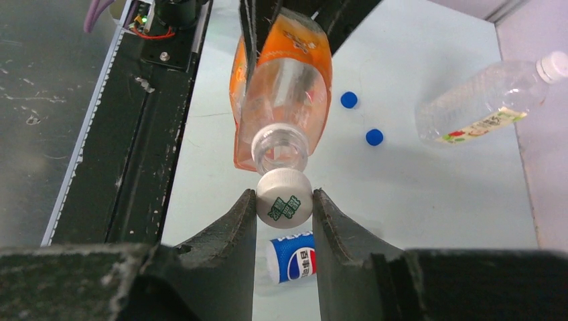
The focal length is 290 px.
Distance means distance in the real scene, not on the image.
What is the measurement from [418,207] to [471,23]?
0.545m

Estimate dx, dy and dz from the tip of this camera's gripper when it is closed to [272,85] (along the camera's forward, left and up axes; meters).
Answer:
(0.020, 0.007, 0.062)

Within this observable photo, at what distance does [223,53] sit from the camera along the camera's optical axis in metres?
0.504

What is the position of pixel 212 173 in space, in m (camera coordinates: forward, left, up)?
(0.437, 0.112, -0.019)

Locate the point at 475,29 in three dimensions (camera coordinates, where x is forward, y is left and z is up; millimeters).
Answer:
(733, -487, 339)

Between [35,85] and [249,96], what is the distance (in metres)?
0.403

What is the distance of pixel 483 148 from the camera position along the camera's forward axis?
0.617 meters

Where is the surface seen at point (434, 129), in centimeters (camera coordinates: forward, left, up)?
(53.7, -27.7, 5.9)

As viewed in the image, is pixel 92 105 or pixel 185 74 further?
pixel 185 74

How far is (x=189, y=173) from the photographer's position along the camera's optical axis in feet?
1.402

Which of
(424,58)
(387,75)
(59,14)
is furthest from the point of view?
(424,58)

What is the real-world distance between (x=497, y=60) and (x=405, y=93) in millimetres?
331

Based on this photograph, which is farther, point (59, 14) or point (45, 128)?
point (59, 14)

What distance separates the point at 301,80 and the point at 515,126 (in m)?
0.735

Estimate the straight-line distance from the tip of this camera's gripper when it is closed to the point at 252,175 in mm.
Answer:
309

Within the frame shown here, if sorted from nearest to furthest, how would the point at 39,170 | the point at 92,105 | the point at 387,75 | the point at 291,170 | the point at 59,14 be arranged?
the point at 291,170 < the point at 39,170 < the point at 92,105 < the point at 59,14 < the point at 387,75

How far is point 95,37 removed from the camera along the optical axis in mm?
446

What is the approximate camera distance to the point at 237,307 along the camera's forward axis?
8.0cm

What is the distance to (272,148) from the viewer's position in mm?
151

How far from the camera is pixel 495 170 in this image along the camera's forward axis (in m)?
0.608

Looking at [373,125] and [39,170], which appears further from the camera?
[373,125]

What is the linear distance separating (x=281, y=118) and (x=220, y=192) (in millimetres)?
288

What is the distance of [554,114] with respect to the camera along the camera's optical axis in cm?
60.7

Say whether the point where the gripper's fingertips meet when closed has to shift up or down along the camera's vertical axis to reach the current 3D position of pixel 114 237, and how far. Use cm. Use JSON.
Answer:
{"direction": "down", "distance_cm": 8.2}

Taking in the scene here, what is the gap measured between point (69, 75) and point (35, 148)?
11.6 cm

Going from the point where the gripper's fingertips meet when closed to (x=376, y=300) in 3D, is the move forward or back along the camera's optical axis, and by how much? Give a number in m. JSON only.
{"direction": "back", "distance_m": 0.107}

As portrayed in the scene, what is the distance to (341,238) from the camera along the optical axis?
0.083 metres
